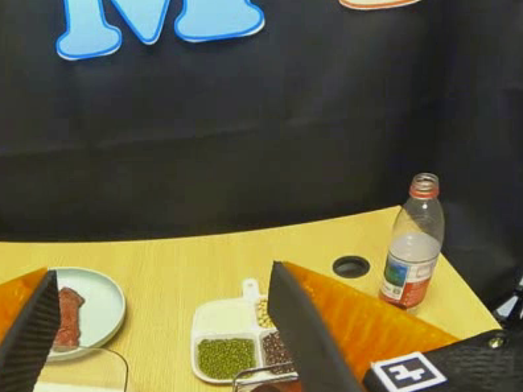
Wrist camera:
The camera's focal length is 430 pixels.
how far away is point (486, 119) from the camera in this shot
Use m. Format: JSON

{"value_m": 0.729}

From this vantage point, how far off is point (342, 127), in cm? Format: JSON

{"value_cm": 74.4}

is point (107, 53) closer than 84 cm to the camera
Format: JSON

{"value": true}

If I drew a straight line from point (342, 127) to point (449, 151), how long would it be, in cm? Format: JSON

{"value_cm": 23.5}

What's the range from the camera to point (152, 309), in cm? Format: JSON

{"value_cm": 56.2}

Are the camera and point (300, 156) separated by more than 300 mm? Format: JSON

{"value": true}

